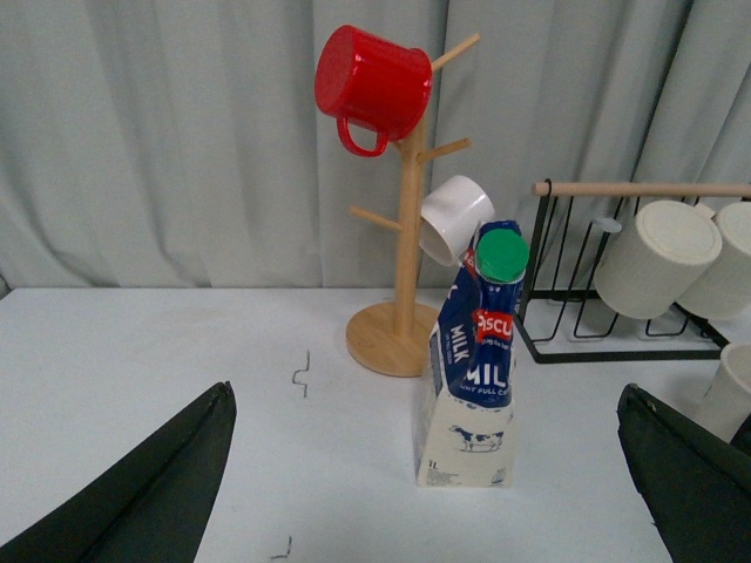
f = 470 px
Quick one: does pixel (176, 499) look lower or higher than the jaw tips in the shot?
lower
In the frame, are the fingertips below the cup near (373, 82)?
yes
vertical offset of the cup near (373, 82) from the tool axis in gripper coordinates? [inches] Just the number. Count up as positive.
1.2
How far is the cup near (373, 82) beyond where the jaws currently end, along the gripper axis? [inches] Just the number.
11.2
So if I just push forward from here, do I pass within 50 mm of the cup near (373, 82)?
yes
